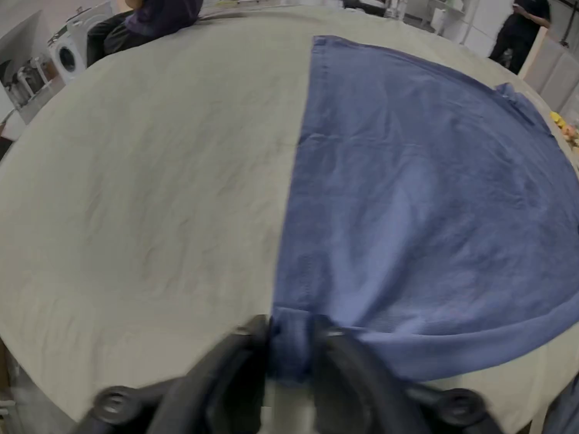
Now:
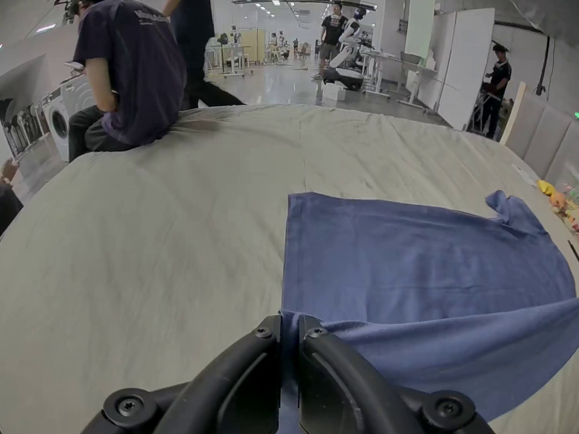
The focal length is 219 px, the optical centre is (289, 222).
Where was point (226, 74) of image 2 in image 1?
[239, 1]
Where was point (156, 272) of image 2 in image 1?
[192, 77]
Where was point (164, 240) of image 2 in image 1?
[200, 63]
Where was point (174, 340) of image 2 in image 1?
[206, 105]
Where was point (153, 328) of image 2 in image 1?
[184, 104]
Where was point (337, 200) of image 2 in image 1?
[358, 46]
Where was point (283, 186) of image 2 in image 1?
[309, 36]
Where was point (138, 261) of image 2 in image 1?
[173, 77]
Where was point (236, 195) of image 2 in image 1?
[267, 39]
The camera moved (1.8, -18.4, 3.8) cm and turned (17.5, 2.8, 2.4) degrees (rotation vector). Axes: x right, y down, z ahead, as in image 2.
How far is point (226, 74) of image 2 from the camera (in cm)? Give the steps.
In image 1: (239, 1)
Lens distortion: too large to triangulate
Estimated depth ≈ 424.0 cm
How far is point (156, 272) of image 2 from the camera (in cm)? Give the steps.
In image 1: (192, 77)
Lens distortion: too large to triangulate
Estimated depth ≈ 25.3 cm
